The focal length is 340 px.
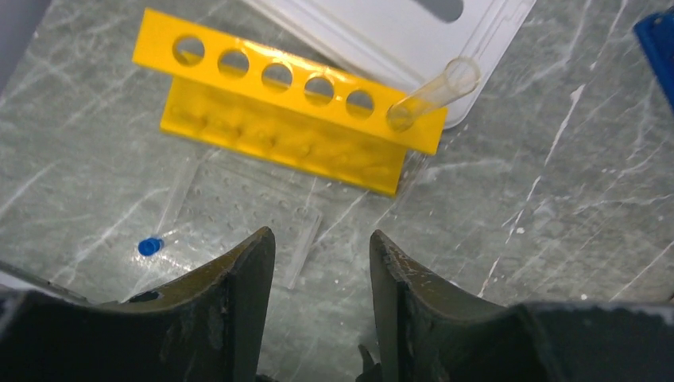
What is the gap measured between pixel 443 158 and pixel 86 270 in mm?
368

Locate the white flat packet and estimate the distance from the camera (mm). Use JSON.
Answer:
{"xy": [397, 39], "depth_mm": 334}

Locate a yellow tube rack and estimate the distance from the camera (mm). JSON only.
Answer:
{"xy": [271, 119], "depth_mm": 319}

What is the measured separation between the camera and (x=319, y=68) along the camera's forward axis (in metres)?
0.249

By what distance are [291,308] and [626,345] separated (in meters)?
0.339

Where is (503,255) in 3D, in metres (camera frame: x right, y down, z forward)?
(0.183, 0.068, 0.373)

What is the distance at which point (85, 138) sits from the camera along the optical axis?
12.44 inches

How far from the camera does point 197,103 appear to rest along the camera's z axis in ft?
1.022

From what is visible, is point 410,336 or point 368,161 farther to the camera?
point 368,161

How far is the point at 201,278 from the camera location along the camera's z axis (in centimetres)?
8.9

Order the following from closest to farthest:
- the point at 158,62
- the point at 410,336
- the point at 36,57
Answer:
the point at 410,336 < the point at 158,62 < the point at 36,57

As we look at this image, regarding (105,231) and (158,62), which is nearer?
(158,62)

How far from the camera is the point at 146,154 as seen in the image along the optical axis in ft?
1.060

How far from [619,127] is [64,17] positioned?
0.580m

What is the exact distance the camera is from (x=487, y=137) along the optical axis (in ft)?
1.197

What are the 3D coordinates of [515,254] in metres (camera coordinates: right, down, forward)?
(0.197, 0.067, 0.374)

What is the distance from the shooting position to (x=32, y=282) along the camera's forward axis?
31.6 centimetres

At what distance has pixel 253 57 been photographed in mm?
243

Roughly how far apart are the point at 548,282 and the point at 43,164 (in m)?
0.527

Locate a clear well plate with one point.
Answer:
[246, 211]

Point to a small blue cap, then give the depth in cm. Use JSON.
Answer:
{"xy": [149, 246], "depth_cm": 24.9}
